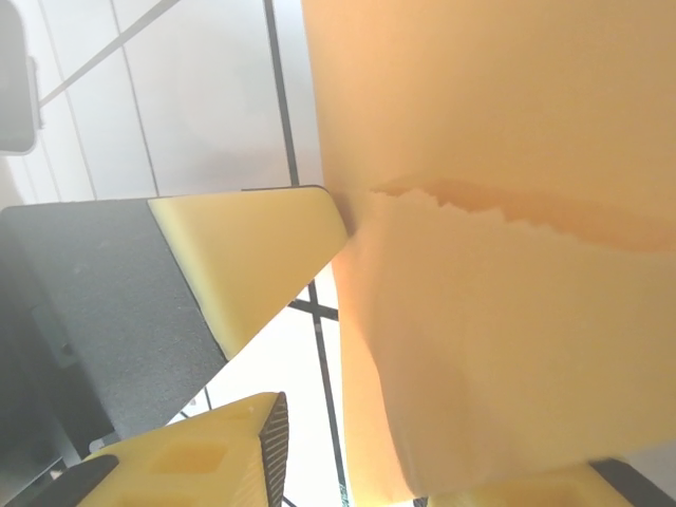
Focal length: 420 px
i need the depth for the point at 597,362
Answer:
0.072 metres
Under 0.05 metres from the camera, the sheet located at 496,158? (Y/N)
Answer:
N
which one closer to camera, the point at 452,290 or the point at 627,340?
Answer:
the point at 627,340
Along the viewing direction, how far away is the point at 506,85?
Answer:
0.071 metres
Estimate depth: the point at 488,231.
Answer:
0.080 metres
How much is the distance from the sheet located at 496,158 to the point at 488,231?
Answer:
0.014 metres
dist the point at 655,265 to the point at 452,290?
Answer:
0.036 metres
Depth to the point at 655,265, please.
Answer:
0.063 metres
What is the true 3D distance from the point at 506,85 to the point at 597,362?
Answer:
0.050 metres
